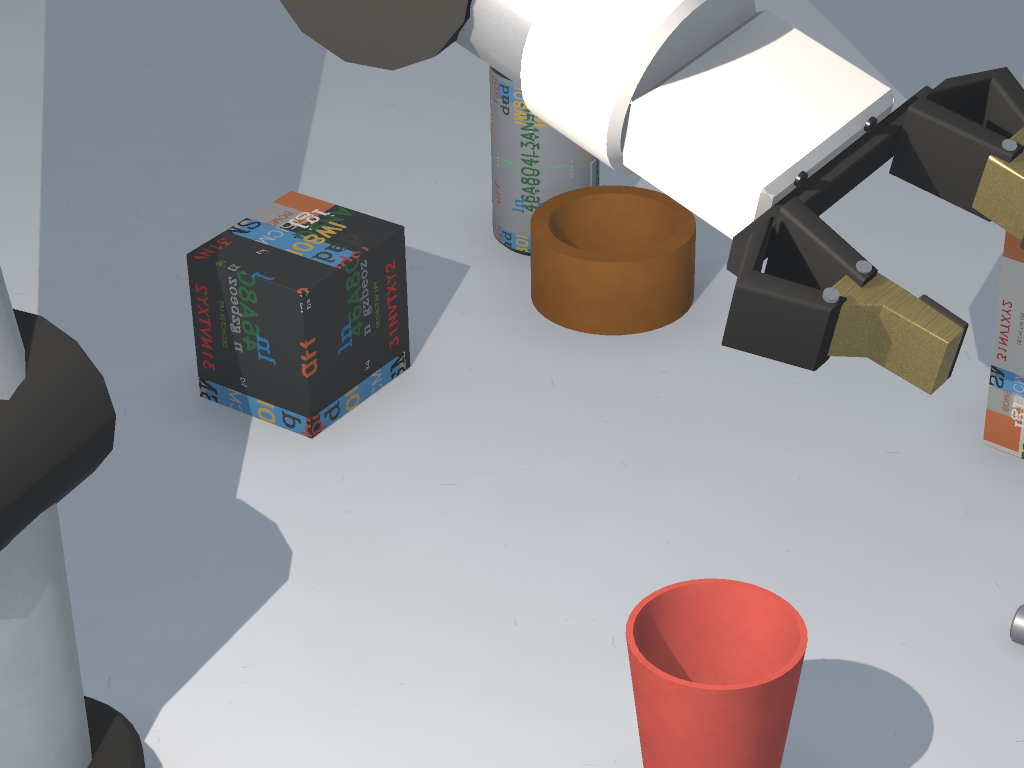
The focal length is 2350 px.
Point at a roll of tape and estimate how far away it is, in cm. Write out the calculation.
Location: (612, 279)
Endpoints: (531, 260), (694, 260)
Size in pixels = 694 − 531 = 163 px
True size ≈ 9.5 cm
Depth = focal length × true size / size in pixels = 2350 × 9.5 / 163 = 137.0 cm
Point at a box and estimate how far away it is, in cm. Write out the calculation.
Location: (300, 312)
Endpoints: (193, 319), (407, 310)
Size in pixels = √((407 − 193)² + (319 − 310)²) = 214 px
True size ≈ 11.9 cm
Depth = focal length × true size / size in pixels = 2350 × 11.9 / 214 = 130.7 cm
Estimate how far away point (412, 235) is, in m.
1.467
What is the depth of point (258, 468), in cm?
124.5
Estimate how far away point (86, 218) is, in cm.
149.3
